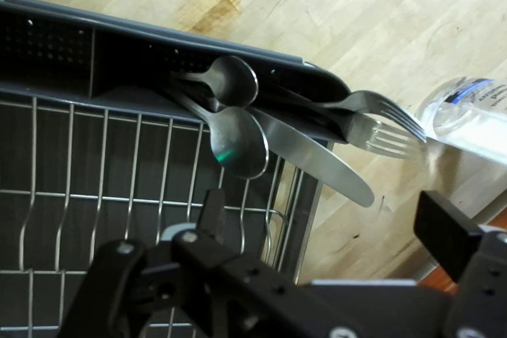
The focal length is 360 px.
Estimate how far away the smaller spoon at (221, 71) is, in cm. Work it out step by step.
Actual size ≈ 2.7 cm
Endpoints: (211, 90), (230, 55)
Size in pixels = √((230 − 211)² + (90 − 55)²) = 40 px
Distance from the camera = focal length × actual size ÷ size in pixels = 360 × 2.7 ÷ 40 = 24.3 cm
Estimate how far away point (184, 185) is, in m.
0.385
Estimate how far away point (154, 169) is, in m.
0.372
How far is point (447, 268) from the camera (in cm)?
13.4
